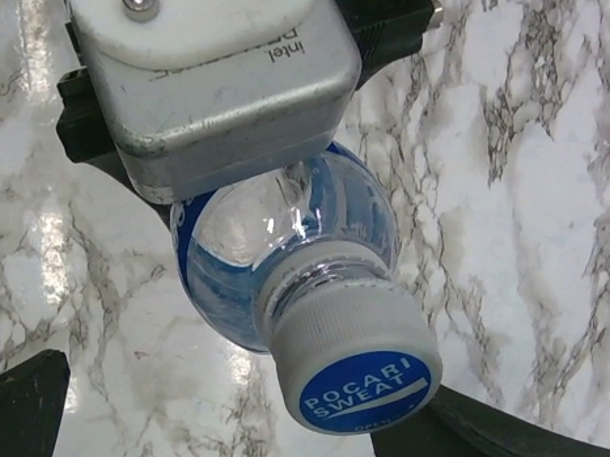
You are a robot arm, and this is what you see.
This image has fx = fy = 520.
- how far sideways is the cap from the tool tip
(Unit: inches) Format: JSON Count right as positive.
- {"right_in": 1}
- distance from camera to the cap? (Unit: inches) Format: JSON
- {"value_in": 4}
